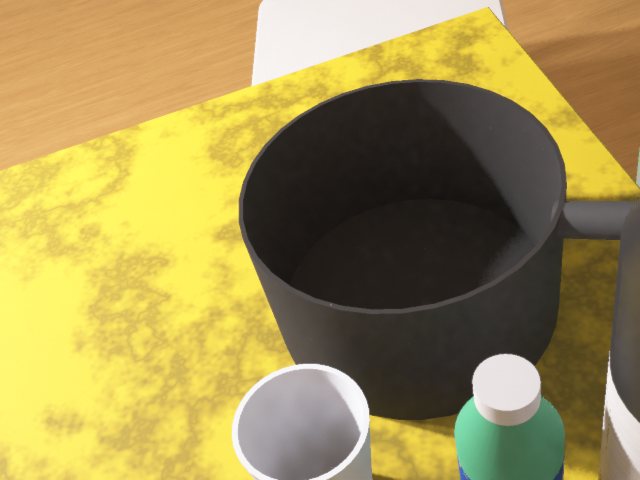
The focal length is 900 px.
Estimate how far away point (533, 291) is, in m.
0.52
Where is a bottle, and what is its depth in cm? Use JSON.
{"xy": [509, 425], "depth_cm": 40.6}
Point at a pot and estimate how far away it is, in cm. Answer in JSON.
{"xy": [414, 237], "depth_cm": 66.8}
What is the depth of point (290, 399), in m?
0.51
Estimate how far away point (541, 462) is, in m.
0.42
